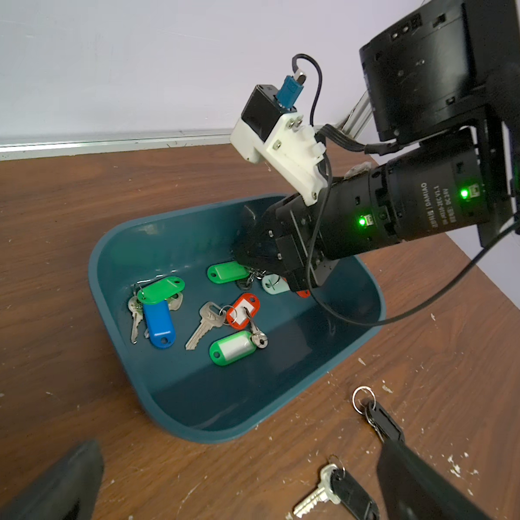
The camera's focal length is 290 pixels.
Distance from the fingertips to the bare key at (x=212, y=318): 19.1 cm.
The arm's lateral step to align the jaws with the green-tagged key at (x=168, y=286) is 6.2 cm to the left.
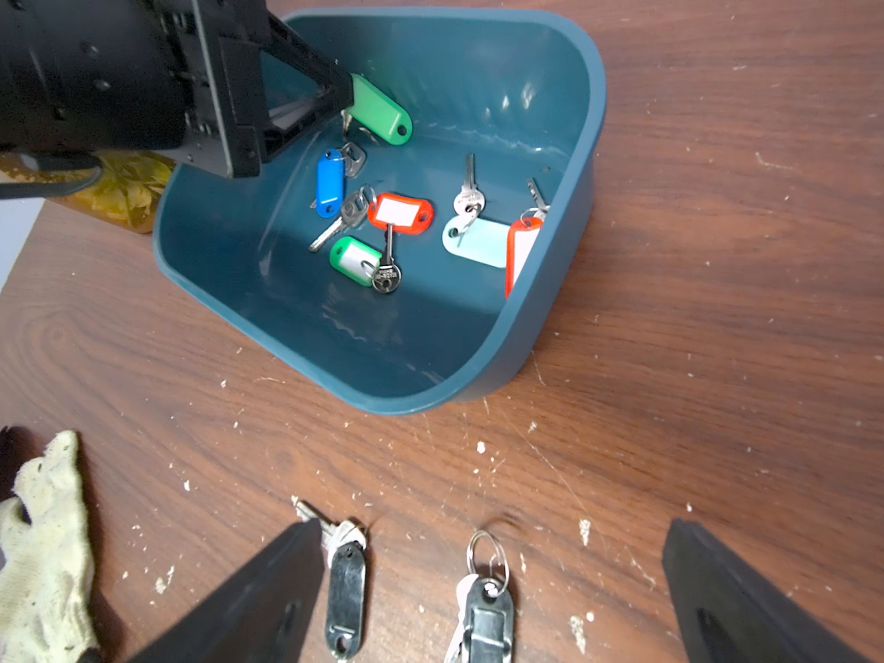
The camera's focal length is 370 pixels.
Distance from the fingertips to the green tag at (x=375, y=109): 24.4 cm.
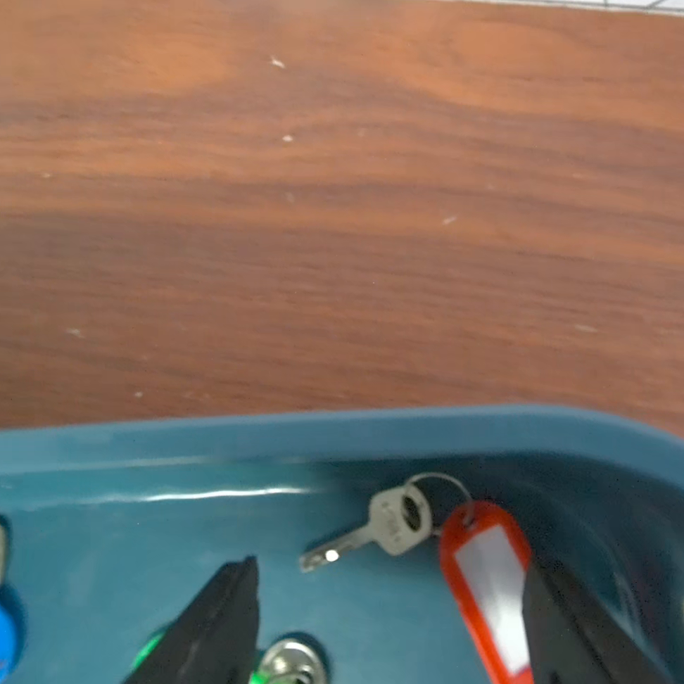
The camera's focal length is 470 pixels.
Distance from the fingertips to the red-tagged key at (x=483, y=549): 3.4 cm.
